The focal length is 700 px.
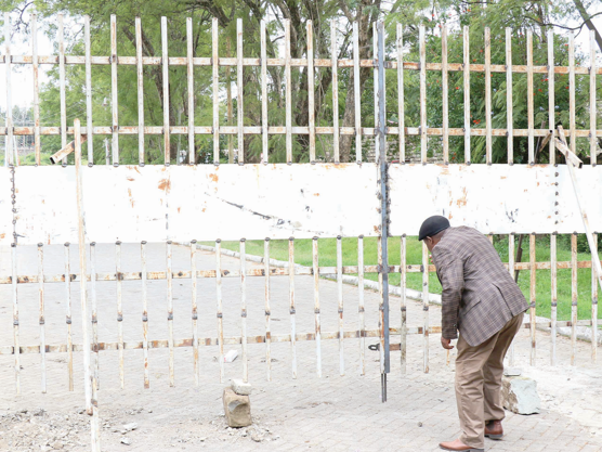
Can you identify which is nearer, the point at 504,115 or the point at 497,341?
the point at 497,341

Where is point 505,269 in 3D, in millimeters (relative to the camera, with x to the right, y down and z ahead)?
(1357, 288, 4655)

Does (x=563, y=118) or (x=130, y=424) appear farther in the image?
(x=563, y=118)

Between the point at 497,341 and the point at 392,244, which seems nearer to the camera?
the point at 497,341

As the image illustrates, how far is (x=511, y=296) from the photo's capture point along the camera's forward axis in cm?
449

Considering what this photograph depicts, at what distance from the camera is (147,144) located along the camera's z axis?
18.9 m

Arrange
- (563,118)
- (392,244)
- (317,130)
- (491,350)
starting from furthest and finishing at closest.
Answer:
(392,244) → (563,118) → (317,130) → (491,350)

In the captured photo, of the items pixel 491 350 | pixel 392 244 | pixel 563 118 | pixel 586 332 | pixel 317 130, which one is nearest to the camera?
pixel 491 350

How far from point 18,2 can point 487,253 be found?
1377 cm

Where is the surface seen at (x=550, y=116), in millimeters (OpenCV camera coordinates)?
(2059, -902, 5782)

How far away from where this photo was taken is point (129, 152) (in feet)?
61.4

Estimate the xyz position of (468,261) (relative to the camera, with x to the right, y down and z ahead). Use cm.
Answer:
(109, 23, 455)

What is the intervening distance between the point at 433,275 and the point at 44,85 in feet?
52.4

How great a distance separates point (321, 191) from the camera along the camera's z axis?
5392mm

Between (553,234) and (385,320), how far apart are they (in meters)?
1.62

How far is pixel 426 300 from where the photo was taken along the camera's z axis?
18.5 ft

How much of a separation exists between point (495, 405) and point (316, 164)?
7.11ft

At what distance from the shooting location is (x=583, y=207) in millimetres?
5682

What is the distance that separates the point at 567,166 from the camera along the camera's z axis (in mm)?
5728

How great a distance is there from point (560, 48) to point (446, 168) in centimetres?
706

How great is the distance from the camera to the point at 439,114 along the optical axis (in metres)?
16.8

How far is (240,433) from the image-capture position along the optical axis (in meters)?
4.99

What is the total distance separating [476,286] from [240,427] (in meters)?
2.00
